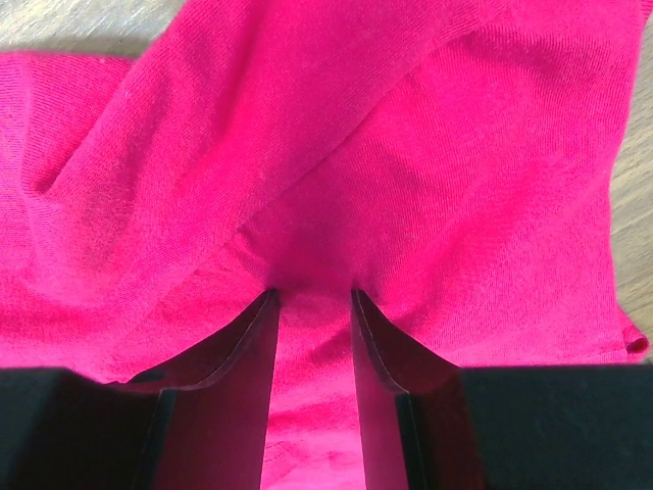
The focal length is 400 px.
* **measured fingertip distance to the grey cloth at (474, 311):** not found
* **the cloth at (408, 153) left/right from fingers:** 2.9 cm right
